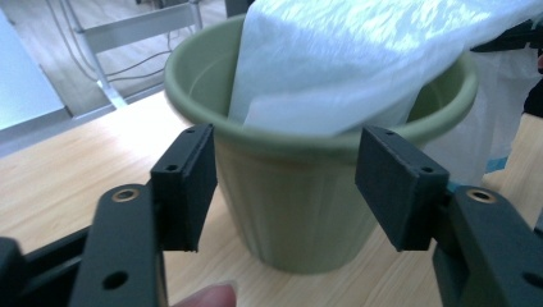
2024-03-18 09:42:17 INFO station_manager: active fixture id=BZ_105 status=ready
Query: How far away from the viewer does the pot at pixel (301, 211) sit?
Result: Roughly 195 millimeters from the viewpoint.
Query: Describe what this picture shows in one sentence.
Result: A black two-fingered gripper is positioned around a green bin with white translucent plastic sticking out of its top.
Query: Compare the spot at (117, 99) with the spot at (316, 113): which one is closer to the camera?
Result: That's the spot at (316, 113).
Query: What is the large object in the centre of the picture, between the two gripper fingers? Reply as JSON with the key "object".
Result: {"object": "green bin"}
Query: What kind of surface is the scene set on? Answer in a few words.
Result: A light wood-look tabletop
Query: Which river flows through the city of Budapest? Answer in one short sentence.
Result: The Danube flows through Budapest.
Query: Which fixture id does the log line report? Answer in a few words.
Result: BZ_105
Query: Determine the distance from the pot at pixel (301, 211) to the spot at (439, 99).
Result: Best guess: 132 millimeters.
